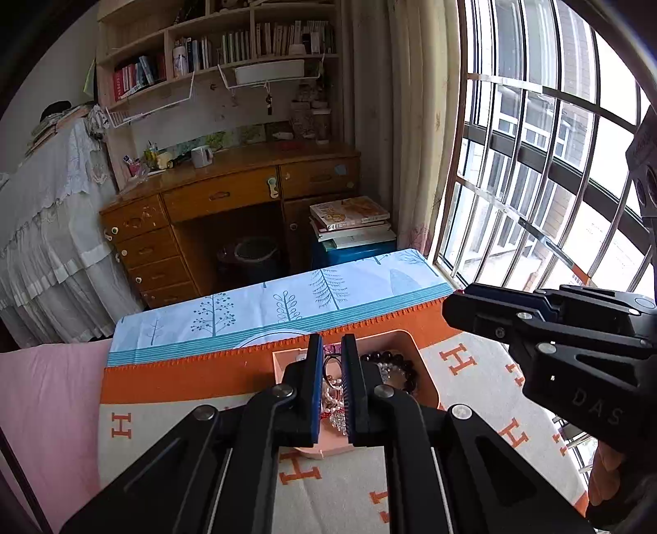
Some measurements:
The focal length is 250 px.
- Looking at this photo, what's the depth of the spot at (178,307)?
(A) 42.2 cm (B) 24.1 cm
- A
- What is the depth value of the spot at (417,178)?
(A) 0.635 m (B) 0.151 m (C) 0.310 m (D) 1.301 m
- A
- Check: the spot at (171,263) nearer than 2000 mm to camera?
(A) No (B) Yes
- B
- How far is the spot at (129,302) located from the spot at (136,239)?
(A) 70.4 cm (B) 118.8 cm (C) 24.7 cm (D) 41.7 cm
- D
